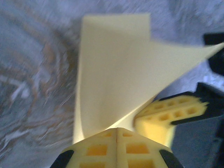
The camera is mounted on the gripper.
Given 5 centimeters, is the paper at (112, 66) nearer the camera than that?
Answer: No
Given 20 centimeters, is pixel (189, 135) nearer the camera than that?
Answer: Yes
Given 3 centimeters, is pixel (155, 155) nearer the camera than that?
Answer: No
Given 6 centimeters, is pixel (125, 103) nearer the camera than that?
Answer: No
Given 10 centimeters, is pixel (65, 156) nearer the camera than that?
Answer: Yes
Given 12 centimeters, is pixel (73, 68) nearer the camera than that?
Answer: Yes
